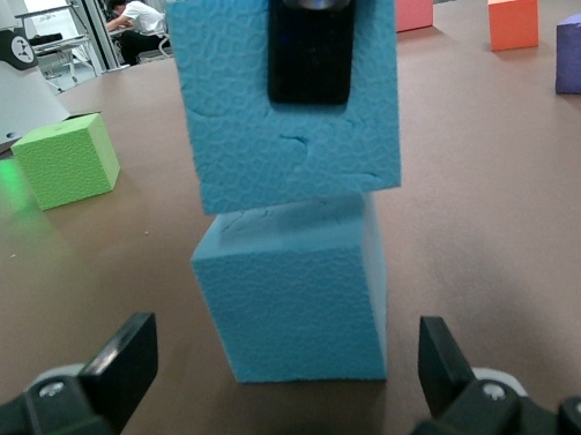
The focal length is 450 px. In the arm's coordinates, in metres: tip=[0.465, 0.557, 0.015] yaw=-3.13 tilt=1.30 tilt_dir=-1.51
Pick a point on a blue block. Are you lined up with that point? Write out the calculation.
Blue block: at (291, 275)
Where the gripper would land if lowered vertically: (292, 324)
Error right in the picture: about 0.006 m
Error up in the picture: about -0.005 m, ignoring height (the point only appears above the landing spot because of the viewpoint)
Picture right, in the arm's axes = (cos(yaw), sin(yaw)) = (cos(-3.13), sin(-3.13)) = (-1.000, -0.012)
Picture up, in the arm's axes = (-sin(yaw), cos(yaw)) = (0.012, -1.000)
Move = error right * picture right + error up * picture up = 0.006 * (-1.000, -0.012) + (-0.005) * (0.012, -1.000) = (-0.006, 0.005) m
New position = tip + move = (0.465, 0.557) + (-0.006, 0.005) = (0.459, 0.562) m
Length of the move = sqrt((-0.006)^2 + 0.005^2) = 0.008 m
Lined up (within 0.02 m)? 0.008 < 0.02, so yes
